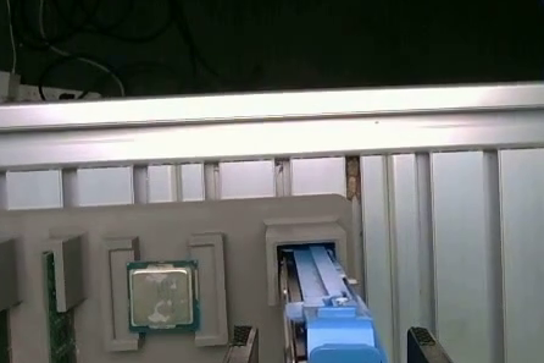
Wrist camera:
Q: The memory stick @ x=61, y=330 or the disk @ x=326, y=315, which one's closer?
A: The disk
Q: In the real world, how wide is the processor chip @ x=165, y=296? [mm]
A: 36 mm
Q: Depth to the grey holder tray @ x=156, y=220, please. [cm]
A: 26.3 cm
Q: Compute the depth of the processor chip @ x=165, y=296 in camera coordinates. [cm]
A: 25.1 cm
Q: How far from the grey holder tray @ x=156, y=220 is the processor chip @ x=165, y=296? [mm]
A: 41 mm
